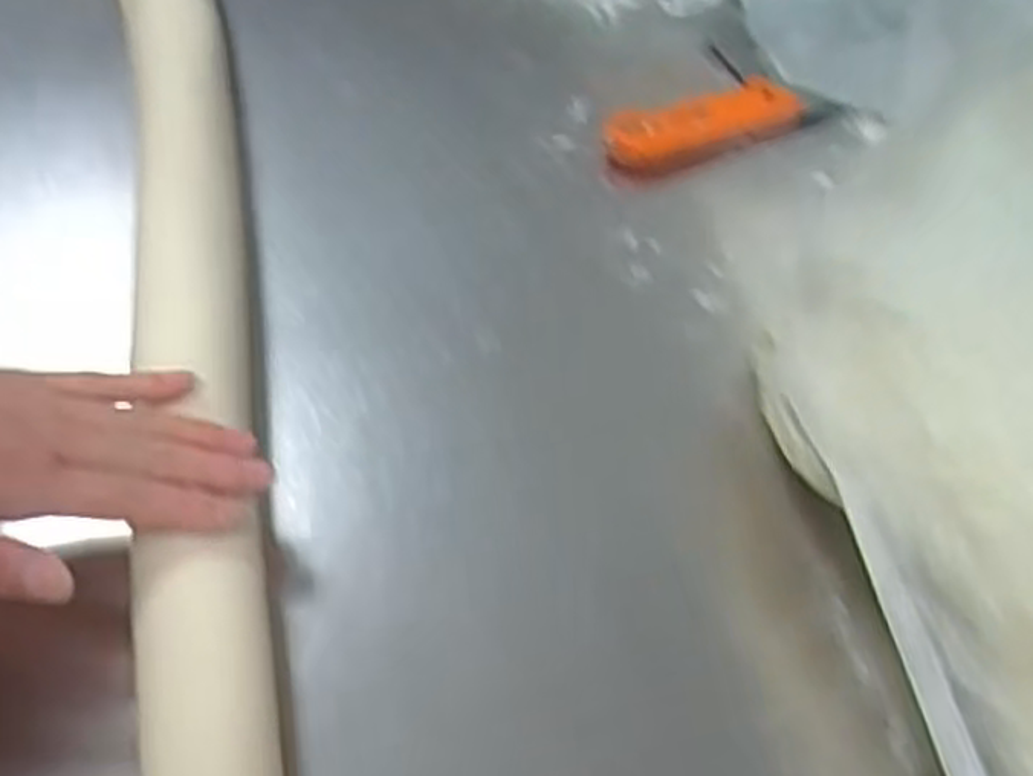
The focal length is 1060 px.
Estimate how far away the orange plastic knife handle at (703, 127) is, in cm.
61.5
